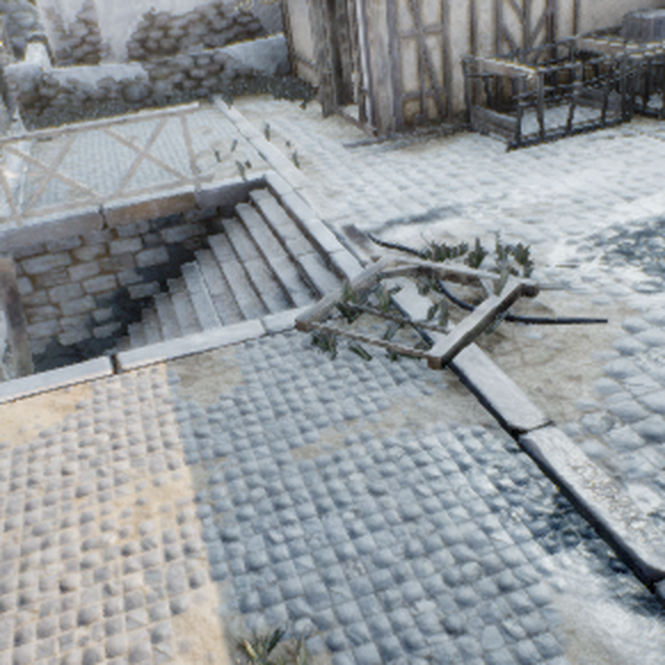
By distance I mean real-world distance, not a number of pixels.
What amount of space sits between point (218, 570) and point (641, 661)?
2361 mm

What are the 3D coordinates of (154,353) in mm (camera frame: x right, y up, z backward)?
(-1627, -215, -6730)

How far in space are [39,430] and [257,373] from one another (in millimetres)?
1804

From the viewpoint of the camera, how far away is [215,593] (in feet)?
13.6

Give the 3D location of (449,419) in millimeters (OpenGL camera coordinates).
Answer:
(862, -657, -5327)

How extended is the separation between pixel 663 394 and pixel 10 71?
1508 centimetres

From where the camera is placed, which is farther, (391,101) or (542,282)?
(391,101)

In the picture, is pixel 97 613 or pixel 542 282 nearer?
pixel 97 613

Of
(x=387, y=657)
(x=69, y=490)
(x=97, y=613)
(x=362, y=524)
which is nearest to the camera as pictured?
(x=387, y=657)

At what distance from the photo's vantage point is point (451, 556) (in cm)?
417

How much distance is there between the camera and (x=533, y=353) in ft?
19.4

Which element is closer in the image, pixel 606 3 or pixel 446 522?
pixel 446 522

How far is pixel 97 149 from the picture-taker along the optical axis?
13740 mm

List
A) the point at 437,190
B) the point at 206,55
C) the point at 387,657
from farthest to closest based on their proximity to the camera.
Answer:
1. the point at 206,55
2. the point at 437,190
3. the point at 387,657

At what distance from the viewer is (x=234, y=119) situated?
1420 cm

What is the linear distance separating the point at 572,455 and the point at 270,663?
92.4 inches

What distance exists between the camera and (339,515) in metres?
4.59

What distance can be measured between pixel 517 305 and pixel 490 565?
3110 mm

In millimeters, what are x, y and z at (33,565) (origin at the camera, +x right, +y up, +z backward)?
(-1882, -1484, -4535)

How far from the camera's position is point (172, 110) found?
10.2 m

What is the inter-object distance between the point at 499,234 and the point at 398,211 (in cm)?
147

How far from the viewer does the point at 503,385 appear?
5469 mm

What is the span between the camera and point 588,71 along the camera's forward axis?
12.4 metres
